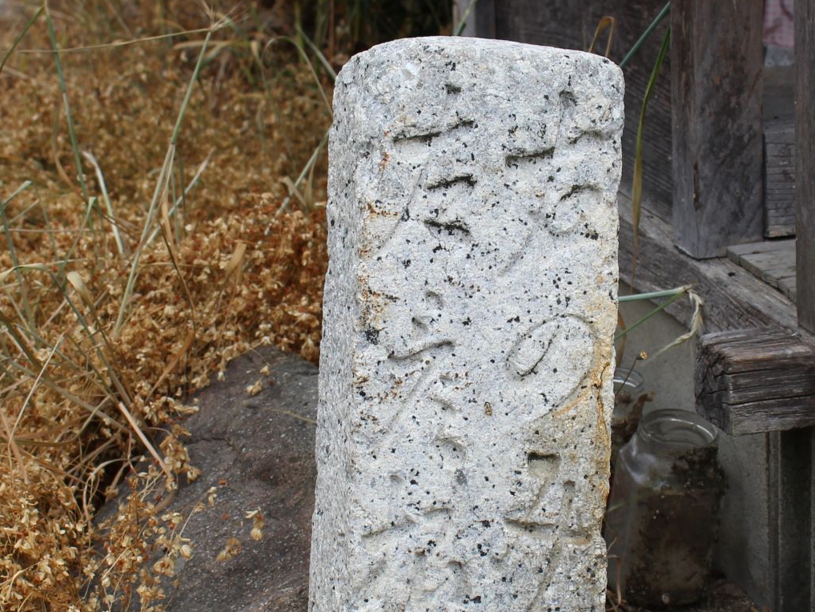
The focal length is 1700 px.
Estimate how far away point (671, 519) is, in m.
2.928
